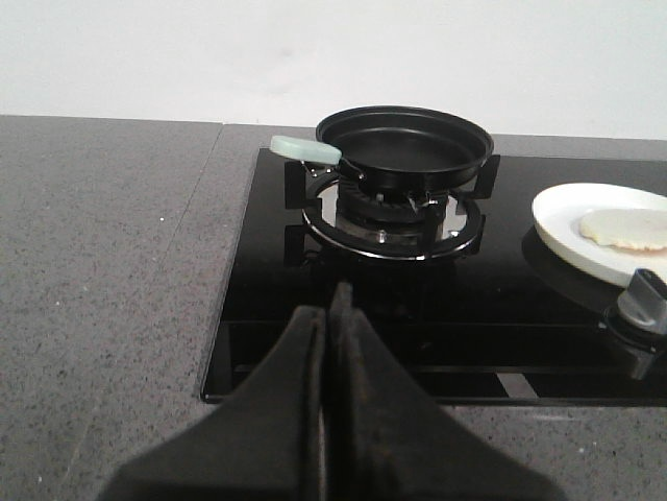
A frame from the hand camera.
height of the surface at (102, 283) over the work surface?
0 cm.
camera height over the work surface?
25 cm.
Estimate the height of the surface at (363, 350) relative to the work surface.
18 cm.
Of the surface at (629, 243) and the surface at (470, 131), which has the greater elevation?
The surface at (470, 131).
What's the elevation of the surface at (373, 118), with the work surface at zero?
8 cm.
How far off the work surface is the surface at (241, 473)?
20 cm.
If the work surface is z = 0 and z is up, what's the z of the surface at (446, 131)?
8 cm.
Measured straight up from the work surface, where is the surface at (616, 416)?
0 cm.
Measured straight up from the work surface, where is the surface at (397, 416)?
19 cm.
